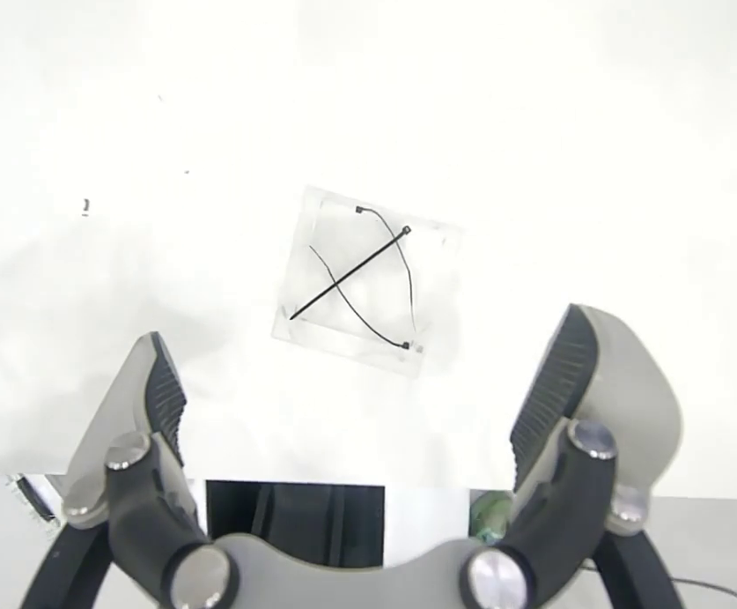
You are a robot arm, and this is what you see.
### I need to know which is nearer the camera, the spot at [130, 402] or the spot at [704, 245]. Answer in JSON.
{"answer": "spot at [130, 402]"}

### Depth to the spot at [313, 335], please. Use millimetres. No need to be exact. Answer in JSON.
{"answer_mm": 281}

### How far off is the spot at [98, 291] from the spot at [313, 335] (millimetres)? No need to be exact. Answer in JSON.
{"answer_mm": 162}

